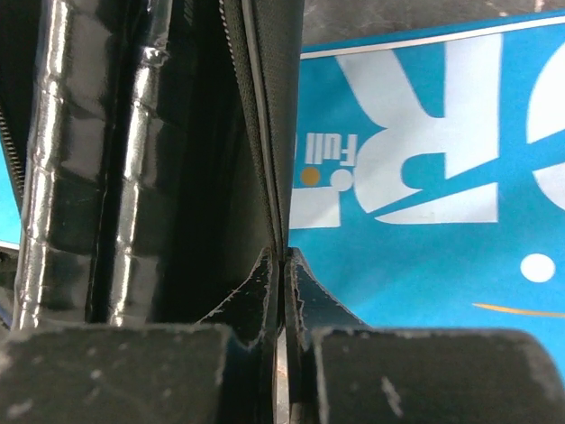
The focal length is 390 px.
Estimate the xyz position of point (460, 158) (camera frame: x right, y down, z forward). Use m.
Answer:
(0.100, -0.030, 0.217)

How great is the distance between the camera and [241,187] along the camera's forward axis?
17.1 centimetres

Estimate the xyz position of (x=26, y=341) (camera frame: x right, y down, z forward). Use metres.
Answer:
(-0.022, 0.011, 0.034)

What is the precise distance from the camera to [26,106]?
13.8 centimetres

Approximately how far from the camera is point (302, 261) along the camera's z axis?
0.127 metres

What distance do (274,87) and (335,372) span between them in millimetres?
105

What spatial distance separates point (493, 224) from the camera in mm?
217

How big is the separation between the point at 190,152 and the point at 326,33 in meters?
0.137

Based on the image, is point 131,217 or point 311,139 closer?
point 131,217

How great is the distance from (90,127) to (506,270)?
218mm

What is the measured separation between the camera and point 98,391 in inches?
1.24

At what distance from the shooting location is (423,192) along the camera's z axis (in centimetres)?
22.5

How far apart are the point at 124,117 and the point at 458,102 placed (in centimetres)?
17.2

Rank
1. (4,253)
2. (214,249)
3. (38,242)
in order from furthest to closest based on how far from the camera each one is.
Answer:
(4,253) → (214,249) → (38,242)

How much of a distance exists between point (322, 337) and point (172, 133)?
0.370 feet

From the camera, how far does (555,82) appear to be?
0.648 feet

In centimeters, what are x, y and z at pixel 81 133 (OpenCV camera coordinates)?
(-6.3, -2.4, 12.2)

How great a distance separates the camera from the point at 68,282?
0.126 m

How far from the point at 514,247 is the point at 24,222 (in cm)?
23.2

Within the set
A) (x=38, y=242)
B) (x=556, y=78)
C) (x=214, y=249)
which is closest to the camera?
(x=38, y=242)

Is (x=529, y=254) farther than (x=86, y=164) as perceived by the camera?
Yes

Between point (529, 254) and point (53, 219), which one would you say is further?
point (529, 254)

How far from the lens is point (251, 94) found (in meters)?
0.115
